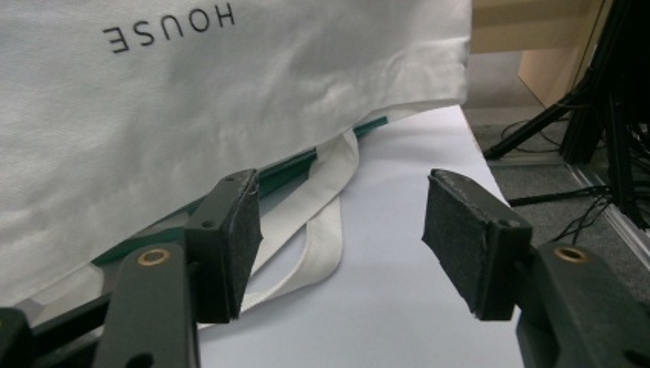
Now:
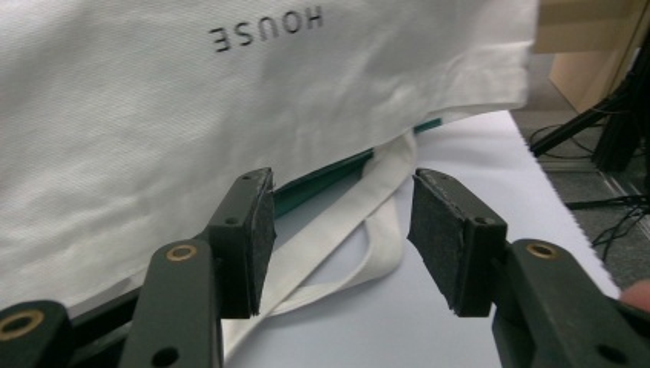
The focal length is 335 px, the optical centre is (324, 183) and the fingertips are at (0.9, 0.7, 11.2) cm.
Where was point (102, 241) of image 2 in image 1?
out of view
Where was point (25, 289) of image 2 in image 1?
out of view
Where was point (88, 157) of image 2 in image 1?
out of view
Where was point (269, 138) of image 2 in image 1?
[186, 143]
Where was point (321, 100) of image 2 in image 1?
[243, 101]
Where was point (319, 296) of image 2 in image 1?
[250, 305]
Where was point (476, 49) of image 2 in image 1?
[415, 46]
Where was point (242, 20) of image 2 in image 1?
[142, 19]
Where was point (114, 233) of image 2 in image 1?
[4, 251]
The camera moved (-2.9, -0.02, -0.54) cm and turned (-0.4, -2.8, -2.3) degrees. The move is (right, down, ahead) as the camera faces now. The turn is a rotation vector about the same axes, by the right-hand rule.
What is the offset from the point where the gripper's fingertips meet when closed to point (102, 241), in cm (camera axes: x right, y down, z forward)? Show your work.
Same point in image 1: out of view, so can't triangulate
Depth by eye: about 13.5 cm
Right of the camera = (x - centre x) * depth / focal length = (102 - 324) * 13.5 / 335 = -8.9 cm
Down from the camera = (y - centre y) * depth / focal length = (241 - 183) * 13.5 / 335 = 2.3 cm
From the fingertips = (right, down, depth) - fingertips = (-8.9, 2.3, 13.5) - (0.9, 0.7, 11.2) = (-9.8, 1.6, 2.3) cm
Between the fingers? no
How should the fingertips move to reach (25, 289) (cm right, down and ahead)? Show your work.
Same point in image 1: out of view, so can't triangulate
Depth by eye: about 13.0 cm
Right of the camera = (x - centre x) * depth / focal length = (25 - 324) * 13.0 / 335 = -11.6 cm
Down from the camera = (y - centre y) * depth / focal length = (289 - 183) * 13.0 / 335 = 4.1 cm
From the fingertips = (right, down, depth) - fingertips = (-11.6, 4.1, 13.0) - (0.9, 0.7, 11.2) = (-12.5, 3.4, 1.8) cm
Between the fingers? no
